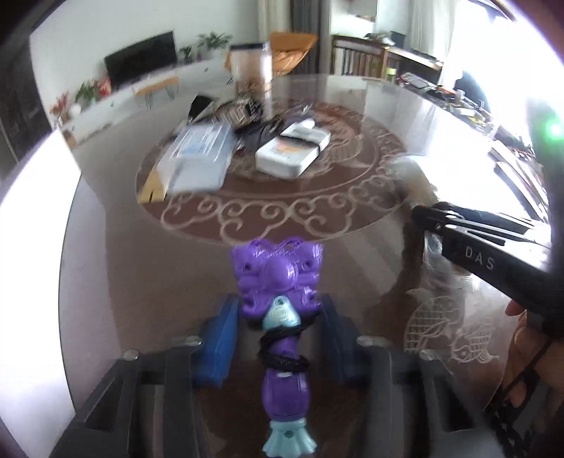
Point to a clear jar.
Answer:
[252, 70]

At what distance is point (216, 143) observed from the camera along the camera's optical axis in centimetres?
18.2

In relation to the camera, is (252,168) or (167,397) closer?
(167,397)

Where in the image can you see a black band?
(320, 149)

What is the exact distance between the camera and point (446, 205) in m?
0.14

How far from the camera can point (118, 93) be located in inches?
60.93

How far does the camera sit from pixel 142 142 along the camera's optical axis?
27.2 centimetres

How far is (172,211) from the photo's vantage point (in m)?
0.18

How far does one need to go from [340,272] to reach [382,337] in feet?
0.17

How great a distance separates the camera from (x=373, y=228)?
0.537 feet

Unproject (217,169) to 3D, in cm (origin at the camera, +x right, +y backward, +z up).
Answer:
(-5.1, -17.6, 6.5)

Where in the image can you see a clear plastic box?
[197,155]

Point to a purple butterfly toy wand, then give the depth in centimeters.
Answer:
[282, 317], 10.4 centimeters

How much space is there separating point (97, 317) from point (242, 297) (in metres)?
0.12

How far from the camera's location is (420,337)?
111 mm

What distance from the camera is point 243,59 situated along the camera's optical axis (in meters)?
0.32

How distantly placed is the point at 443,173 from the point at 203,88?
108.89 inches

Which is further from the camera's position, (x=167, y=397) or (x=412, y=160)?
(x=412, y=160)

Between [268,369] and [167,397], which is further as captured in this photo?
[268,369]

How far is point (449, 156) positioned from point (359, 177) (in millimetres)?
221

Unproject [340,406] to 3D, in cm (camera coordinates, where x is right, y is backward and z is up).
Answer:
(3.6, -9.3, -9.0)
